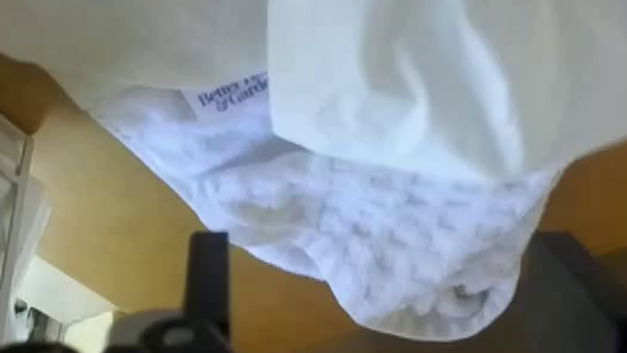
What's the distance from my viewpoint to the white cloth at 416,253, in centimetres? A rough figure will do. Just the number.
41
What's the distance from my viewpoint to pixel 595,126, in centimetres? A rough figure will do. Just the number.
30
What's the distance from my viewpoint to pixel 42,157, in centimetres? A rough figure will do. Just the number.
40
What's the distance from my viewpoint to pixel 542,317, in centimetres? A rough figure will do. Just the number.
17
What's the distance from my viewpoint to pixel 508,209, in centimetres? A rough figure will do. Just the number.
38
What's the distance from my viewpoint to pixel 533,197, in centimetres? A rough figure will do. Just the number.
38
